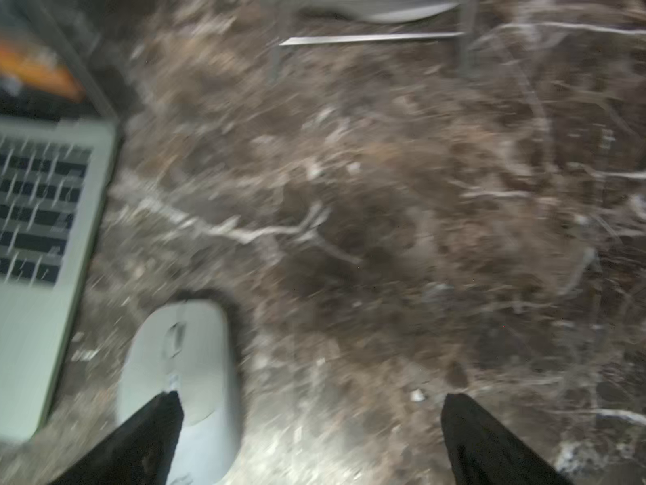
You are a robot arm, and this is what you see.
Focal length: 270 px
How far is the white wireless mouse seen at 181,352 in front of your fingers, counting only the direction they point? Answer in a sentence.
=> Measured along the approach axis, the fingertips are short of the white wireless mouse seen at 181,352 by 5.7 centimetres.
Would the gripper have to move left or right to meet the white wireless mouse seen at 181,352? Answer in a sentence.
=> With respect to the fingers, the white wireless mouse seen at 181,352 is located on the left.
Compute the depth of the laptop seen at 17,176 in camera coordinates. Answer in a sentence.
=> In camera coordinates, the laptop has a depth of 20.7 centimetres.
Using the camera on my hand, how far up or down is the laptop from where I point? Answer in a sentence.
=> The TCP, moving up or down in the tool frame to center on the laptop, needs to go 4.2 centimetres up.
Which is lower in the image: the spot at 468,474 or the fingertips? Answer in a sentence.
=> The spot at 468,474 is lower in the image.
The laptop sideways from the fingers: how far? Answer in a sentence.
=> The side-to-side move that centers the gripper on the laptop is 22.4 centimetres left.
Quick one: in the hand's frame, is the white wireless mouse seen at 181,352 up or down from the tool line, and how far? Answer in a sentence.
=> The up/down move of the end effector in its own frame that lines it up with the white wireless mouse seen at 181,352 is 3.6 centimetres down.
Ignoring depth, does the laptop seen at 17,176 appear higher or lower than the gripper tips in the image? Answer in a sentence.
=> In the image, the laptop seen at 17,176 appears higher than the gripper tips.
